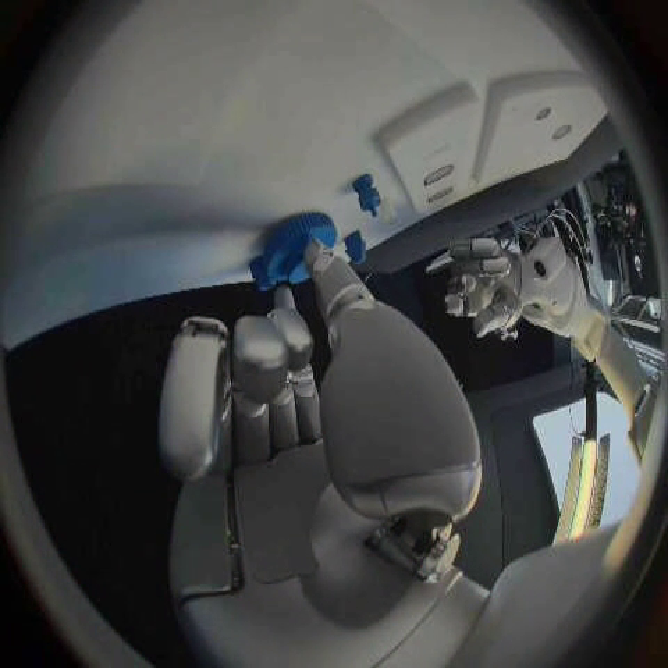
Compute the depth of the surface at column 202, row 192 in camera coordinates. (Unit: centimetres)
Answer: 6.0
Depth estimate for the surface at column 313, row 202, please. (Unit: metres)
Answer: 0.110
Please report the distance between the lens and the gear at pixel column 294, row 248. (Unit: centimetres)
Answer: 12.5
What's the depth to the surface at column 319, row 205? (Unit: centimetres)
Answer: 11.5
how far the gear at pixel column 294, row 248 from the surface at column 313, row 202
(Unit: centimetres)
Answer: 2.9
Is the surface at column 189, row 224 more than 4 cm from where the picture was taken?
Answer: yep
